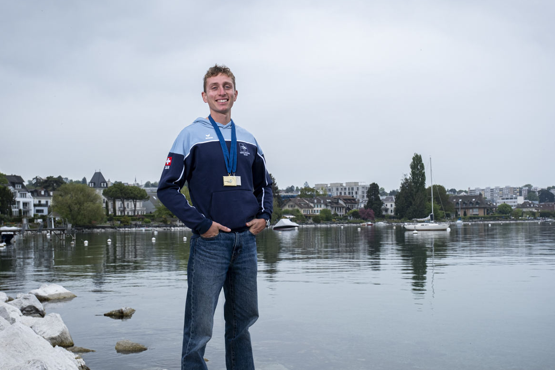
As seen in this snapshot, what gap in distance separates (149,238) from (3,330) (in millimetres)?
57258

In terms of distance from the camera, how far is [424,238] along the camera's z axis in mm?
52889

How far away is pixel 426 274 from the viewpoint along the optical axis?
748 inches

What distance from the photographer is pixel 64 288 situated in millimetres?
16103

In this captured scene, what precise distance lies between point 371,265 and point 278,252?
1079cm

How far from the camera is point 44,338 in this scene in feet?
27.8

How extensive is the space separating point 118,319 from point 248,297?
8.03 meters

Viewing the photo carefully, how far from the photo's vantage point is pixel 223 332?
956 cm

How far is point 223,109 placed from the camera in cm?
434

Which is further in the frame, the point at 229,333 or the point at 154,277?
the point at 154,277

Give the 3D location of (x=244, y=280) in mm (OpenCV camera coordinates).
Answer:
(-261, 771, 4306)

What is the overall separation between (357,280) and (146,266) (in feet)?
36.8

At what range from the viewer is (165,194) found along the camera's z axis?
402cm

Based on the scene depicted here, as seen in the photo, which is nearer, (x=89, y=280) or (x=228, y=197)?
(x=228, y=197)

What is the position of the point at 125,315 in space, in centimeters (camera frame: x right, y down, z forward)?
(-332, 284, 1165)

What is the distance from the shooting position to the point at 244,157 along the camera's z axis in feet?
14.0

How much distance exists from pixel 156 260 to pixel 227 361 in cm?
2498

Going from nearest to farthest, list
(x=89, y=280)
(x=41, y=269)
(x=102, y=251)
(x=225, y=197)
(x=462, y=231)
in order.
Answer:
(x=225, y=197), (x=89, y=280), (x=41, y=269), (x=102, y=251), (x=462, y=231)

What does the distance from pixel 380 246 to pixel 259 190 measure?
36.6m

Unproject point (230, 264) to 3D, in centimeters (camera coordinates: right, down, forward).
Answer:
(-37, 63, 425)

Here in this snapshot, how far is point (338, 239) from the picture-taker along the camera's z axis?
186ft

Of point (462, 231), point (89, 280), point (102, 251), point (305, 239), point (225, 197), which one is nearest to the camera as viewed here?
point (225, 197)
